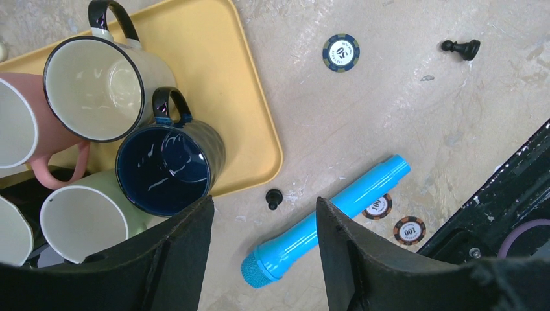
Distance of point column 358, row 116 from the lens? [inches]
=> About 12.6 in.
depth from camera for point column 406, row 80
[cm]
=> About 30.7 cm.
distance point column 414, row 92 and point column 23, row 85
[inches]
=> roughly 14.6 in
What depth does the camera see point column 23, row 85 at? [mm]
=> That's 228 mm.
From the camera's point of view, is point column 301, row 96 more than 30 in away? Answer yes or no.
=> no
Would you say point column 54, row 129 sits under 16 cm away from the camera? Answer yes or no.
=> no
